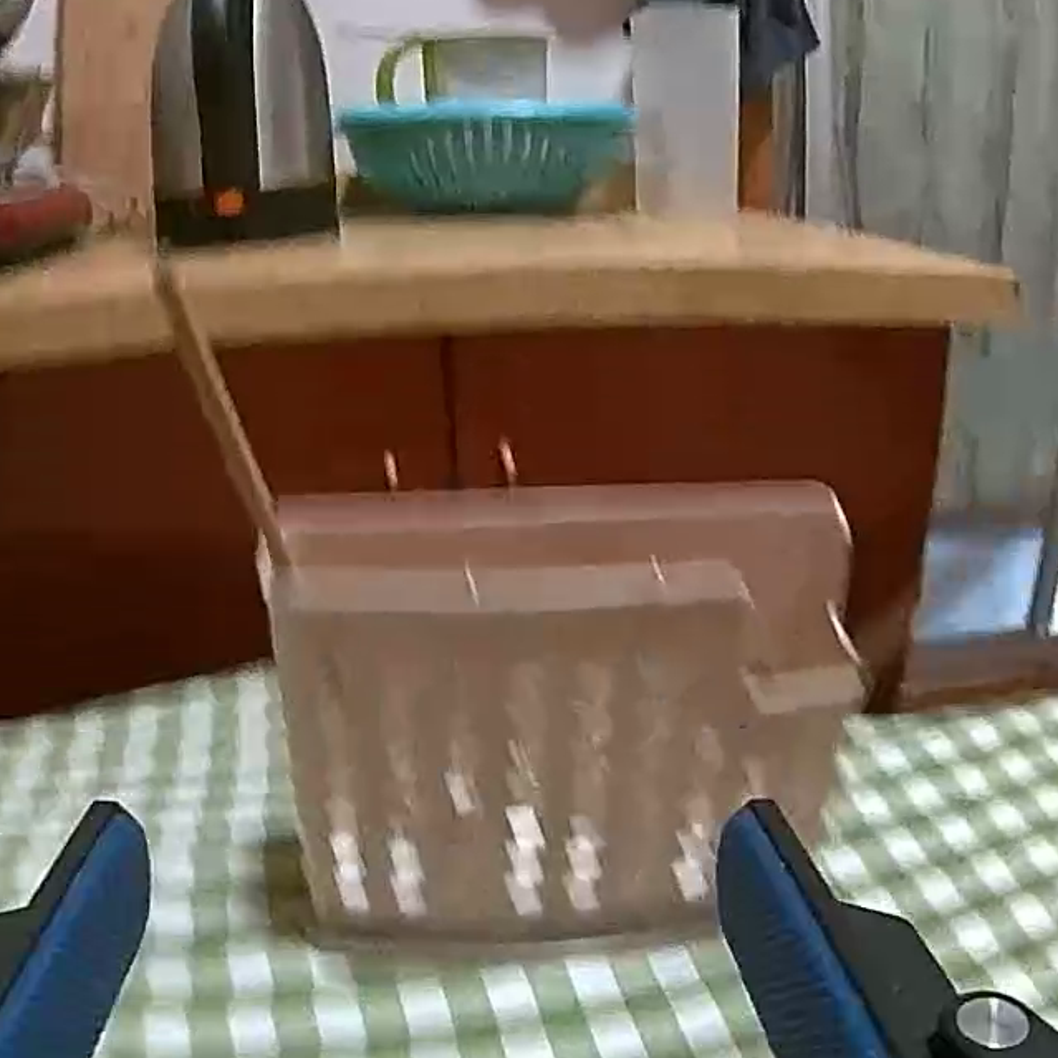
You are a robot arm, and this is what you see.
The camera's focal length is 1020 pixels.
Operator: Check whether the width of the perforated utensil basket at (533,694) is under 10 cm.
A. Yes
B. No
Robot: B
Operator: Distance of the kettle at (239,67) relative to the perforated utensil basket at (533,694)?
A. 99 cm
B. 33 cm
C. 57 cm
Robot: C
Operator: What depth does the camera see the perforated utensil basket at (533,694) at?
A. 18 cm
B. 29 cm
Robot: B
